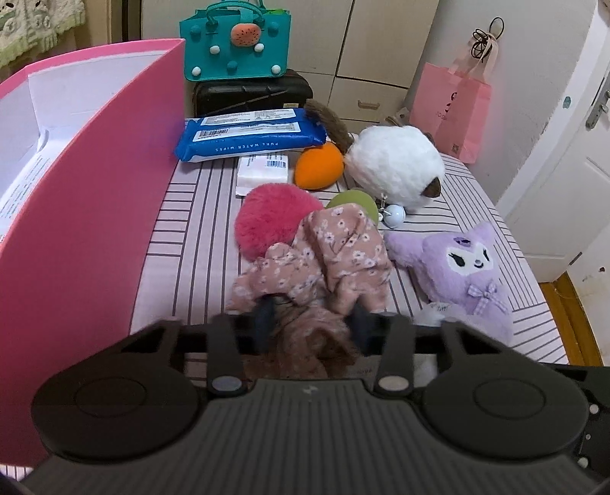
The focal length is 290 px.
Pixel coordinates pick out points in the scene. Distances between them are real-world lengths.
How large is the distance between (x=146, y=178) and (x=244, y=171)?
0.077 meters

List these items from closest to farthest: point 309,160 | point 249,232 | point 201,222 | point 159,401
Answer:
1. point 159,401
2. point 249,232
3. point 201,222
4. point 309,160

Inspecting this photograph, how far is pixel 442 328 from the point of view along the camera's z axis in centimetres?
8.6

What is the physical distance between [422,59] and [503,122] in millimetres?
514

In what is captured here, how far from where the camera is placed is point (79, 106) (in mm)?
194

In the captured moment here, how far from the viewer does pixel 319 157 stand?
0.224m

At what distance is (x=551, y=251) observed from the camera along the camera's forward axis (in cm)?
89.1

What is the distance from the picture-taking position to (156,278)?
160 mm

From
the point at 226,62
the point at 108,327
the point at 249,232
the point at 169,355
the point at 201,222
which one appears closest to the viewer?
the point at 169,355

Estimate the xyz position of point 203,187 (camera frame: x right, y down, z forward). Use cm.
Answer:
(-8.5, -3.9, 21.9)

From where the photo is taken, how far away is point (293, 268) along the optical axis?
0.133m

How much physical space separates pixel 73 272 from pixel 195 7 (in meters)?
0.917

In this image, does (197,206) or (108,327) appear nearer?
(108,327)

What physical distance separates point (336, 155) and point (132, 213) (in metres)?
0.159

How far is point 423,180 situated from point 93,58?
1.017 ft

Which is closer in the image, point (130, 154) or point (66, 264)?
point (66, 264)

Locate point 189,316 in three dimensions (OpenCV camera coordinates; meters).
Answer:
(-0.068, 0.047, 0.150)

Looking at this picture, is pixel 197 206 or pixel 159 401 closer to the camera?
pixel 159 401

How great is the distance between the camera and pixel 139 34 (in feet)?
2.069

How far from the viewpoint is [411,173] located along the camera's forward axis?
7.94 inches

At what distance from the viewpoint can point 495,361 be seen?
0.057 meters

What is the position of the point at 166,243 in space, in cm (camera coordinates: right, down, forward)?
(-9.7, 0.6, 17.8)

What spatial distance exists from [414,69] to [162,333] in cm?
121.9
